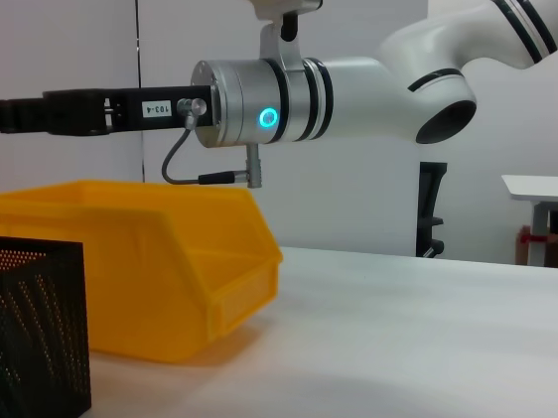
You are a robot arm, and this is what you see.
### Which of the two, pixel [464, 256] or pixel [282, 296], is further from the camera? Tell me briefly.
I'd go with pixel [464, 256].

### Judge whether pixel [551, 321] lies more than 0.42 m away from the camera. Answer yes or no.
Yes.

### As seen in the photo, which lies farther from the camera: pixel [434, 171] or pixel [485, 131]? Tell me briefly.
Pixel [485, 131] is the farther one.

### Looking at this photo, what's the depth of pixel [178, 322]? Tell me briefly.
About 0.44 m from the camera.

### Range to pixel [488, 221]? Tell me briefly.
Pixel [488, 221] sits about 2.69 m away.

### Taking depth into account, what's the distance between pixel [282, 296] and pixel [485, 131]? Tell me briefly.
Close to 2.22 m.

